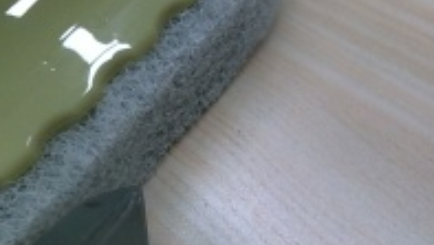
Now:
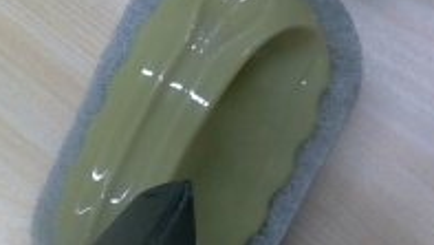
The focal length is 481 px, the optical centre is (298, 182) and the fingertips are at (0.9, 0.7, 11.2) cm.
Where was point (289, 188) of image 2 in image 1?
[140, 65]
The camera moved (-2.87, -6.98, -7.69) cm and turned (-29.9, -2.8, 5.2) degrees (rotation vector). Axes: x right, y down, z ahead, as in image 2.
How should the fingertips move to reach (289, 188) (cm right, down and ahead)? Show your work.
Match in image 1: (140, 65)
Lens distortion: small
Without the rotation = (140, 65) rotated by (29.9, 2.8, -5.2) degrees = (93, -247)
Disparity in y = -247 - 188 = -435 px
Pixels from centre = -247 - 182 = -429 px
Depth = (focal length × move down - pixels from centre × move ahead) / disparity = (481 × (-6.98) - (-429) × (-7.69)) / (-435) = (-3357.38 - 3299.01) / (-435) = -6656.39 / (-435) = 15.3 cm
Right of the camera = (x - centre x) × depth / focal length = (289 - 298) × 15.3 / 481 = -0.3 cm
Down from the camera = (y - centre y) × depth / focal length = (188 - 182) × 15.3 / 481 = 0.2 cm
Offset = (right, down, depth) - fingertips = (-0.3, 0.2, 15.3) - (0.9, 0.7, 11.2) = (-1.2, -0.5, 4.1) cm
Between the fingers? no
